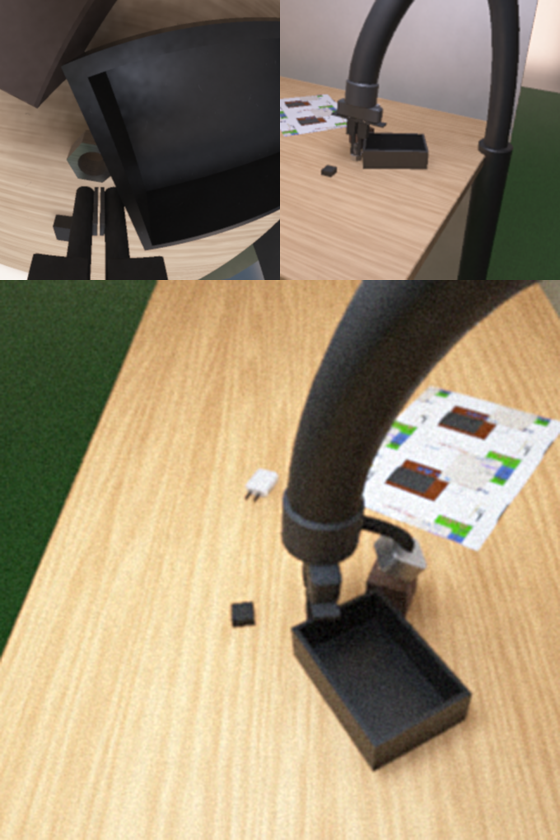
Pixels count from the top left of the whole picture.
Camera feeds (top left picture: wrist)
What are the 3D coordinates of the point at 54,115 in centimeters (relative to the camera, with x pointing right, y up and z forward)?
(-4.6, 1.4, 9.3)

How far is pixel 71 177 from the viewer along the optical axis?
4.64 inches

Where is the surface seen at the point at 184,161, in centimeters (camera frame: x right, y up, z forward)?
(2.8, -1.3, 11.6)

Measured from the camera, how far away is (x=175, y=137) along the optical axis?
0.10 meters

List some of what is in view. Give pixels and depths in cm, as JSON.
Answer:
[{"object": "block", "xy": [62, 227], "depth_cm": 13.0}, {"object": "nut", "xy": [84, 163], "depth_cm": 10.5}, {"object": "tray", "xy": [218, 119], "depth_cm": 10.1}]

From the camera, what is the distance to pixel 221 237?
0.633ft

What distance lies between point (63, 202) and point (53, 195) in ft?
0.03

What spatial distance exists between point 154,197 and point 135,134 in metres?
0.05

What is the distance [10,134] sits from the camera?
95 mm

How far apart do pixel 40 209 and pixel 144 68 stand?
140mm

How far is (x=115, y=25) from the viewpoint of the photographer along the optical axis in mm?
73

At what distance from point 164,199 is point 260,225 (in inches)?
7.14

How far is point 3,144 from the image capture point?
98 mm

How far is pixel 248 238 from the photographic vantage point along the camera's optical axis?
211 mm

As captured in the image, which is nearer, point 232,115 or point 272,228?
point 232,115

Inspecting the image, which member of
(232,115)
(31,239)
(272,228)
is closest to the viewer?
(232,115)

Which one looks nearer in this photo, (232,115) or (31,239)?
(232,115)

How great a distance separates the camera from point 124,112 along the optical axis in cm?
9.4
